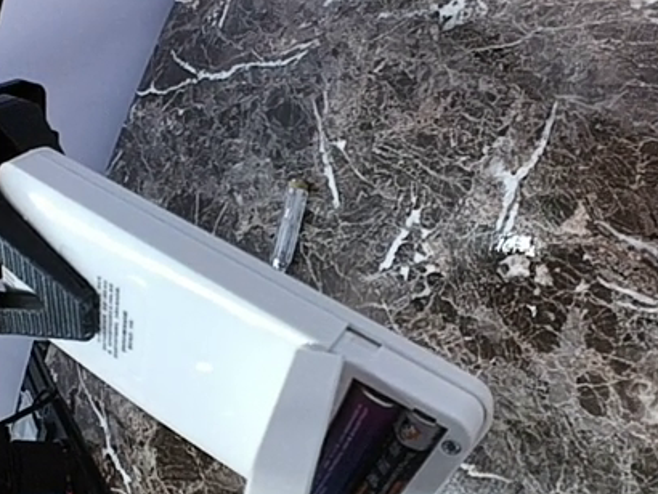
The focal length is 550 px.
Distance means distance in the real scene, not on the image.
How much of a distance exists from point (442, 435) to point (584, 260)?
156 mm

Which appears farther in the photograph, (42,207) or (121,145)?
(121,145)

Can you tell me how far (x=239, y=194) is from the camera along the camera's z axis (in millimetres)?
406

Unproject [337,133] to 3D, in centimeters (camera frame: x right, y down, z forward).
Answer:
(0.6, -7.2, 34.8)

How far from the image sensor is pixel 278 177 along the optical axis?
379 mm

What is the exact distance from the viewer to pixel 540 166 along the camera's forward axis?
0.252m

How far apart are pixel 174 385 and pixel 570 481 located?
17.6 centimetres

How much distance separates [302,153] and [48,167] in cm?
25.0

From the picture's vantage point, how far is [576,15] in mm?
249

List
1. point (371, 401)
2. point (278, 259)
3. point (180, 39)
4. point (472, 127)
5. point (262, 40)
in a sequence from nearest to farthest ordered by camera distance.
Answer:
point (371, 401)
point (472, 127)
point (278, 259)
point (262, 40)
point (180, 39)

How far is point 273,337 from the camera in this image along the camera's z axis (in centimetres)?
10.9

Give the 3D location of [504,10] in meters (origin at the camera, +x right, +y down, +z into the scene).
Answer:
(0.101, -0.132, 0.280)

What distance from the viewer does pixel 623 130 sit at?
0.225 metres

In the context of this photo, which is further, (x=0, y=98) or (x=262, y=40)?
(x=262, y=40)

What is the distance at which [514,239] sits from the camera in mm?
253

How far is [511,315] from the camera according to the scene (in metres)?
0.246

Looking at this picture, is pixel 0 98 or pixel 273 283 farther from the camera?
pixel 0 98

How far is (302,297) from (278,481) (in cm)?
4.2

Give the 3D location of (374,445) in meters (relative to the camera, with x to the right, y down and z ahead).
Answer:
(0.010, 0.041, 0.109)

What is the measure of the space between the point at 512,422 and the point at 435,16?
0.764 ft

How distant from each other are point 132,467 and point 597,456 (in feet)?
1.247

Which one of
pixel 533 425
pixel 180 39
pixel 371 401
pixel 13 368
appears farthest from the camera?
pixel 13 368

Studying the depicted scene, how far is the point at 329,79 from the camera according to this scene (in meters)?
0.365
